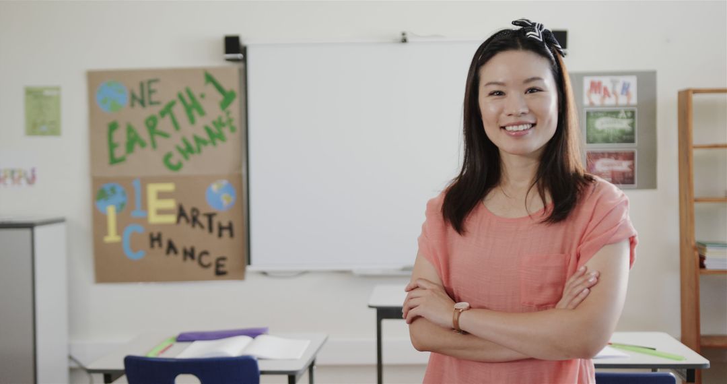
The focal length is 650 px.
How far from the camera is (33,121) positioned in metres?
3.64

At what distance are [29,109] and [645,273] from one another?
3.52 metres

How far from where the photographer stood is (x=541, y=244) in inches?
44.2

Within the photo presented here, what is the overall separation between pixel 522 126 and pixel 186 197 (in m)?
2.79

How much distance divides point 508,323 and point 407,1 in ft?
8.99

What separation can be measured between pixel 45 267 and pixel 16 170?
25.3 inches

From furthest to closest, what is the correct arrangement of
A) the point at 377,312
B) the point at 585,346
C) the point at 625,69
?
the point at 625,69, the point at 377,312, the point at 585,346

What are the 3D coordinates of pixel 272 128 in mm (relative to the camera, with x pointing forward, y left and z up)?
(3561, 500, 348)

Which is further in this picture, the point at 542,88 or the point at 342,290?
the point at 342,290

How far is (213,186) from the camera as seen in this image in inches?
142

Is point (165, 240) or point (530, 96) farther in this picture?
point (165, 240)

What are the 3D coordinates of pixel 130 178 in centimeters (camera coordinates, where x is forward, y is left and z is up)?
(362, 130, 8)

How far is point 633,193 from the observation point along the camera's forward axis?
353cm

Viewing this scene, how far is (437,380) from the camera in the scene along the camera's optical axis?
3.95ft

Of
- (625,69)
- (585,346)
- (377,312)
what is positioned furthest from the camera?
(625,69)

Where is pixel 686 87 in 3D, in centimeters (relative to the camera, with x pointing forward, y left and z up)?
(352, -175, 57)

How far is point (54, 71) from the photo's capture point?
3.62m

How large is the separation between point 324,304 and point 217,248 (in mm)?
676

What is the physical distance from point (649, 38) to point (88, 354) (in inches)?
140

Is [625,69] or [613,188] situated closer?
[613,188]

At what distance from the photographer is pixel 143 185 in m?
3.62

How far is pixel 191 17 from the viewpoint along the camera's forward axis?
11.7 ft

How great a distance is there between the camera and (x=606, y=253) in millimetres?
1117
